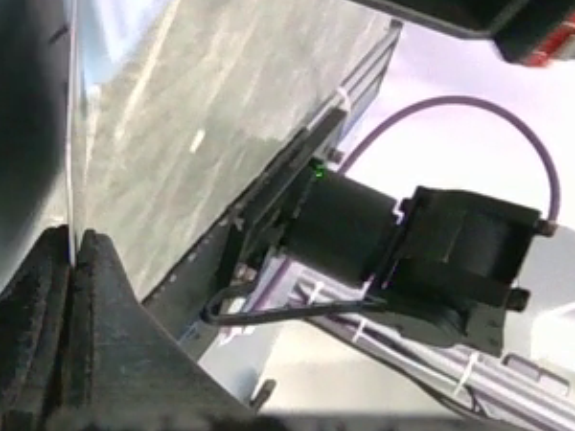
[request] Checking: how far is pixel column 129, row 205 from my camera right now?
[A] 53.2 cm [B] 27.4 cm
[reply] [B] 27.4 cm
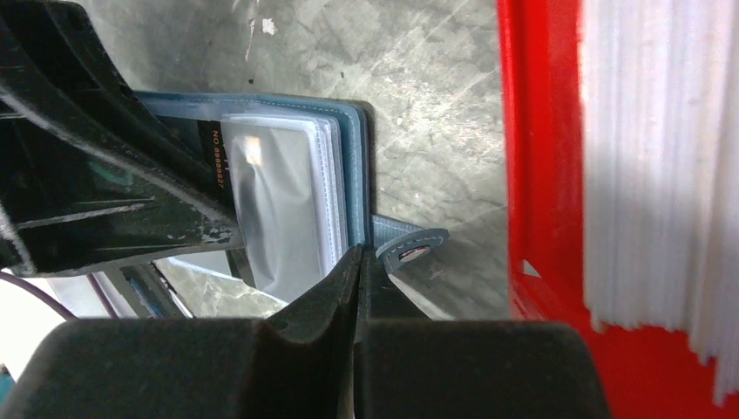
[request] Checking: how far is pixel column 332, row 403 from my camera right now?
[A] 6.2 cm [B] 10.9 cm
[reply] [A] 6.2 cm
